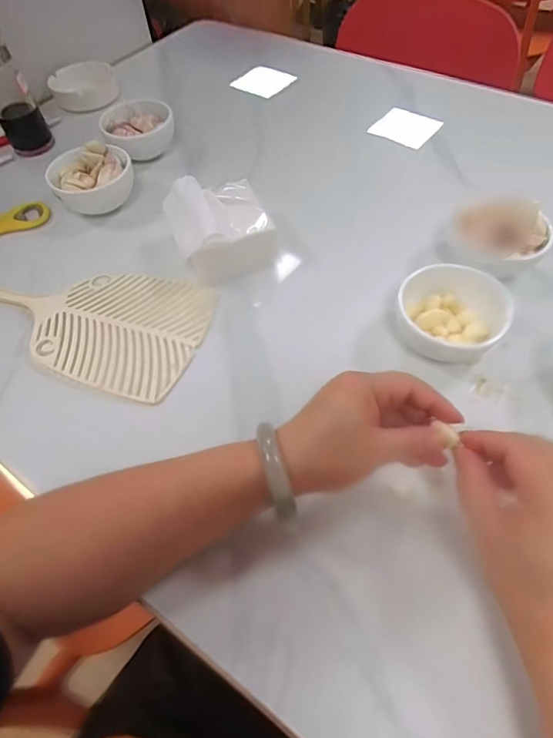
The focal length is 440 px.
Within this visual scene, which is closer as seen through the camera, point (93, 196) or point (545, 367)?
point (545, 367)

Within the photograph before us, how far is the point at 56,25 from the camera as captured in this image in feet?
2.244

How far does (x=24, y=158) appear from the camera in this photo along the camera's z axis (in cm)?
64.3

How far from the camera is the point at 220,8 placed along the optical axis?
1154 millimetres

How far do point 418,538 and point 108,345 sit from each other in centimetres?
32.7

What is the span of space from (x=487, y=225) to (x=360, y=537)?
0.314m

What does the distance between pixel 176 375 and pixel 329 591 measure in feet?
0.735

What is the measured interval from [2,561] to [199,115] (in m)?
0.626

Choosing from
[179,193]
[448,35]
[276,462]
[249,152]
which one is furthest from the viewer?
[448,35]

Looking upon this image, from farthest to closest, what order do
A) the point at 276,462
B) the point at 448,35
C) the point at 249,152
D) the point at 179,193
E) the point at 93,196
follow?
the point at 448,35, the point at 249,152, the point at 93,196, the point at 179,193, the point at 276,462

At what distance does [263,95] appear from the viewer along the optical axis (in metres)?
0.648

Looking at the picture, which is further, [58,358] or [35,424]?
[35,424]

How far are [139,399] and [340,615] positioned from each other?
23.9 centimetres

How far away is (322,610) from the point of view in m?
0.282

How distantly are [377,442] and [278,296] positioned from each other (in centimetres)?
23.7

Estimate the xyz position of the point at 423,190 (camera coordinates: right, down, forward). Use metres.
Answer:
(0.183, -0.223, 0.547)

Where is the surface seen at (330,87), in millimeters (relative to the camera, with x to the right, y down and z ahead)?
(80, -419, 651)

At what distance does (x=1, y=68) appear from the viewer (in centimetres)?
55.8

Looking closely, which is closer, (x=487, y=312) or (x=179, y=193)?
(x=487, y=312)

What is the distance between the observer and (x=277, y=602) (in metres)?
0.287

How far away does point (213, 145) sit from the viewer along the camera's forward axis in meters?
0.617

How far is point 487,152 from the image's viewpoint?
559 millimetres

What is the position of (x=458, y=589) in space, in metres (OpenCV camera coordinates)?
(0.119, 0.144, 0.287)
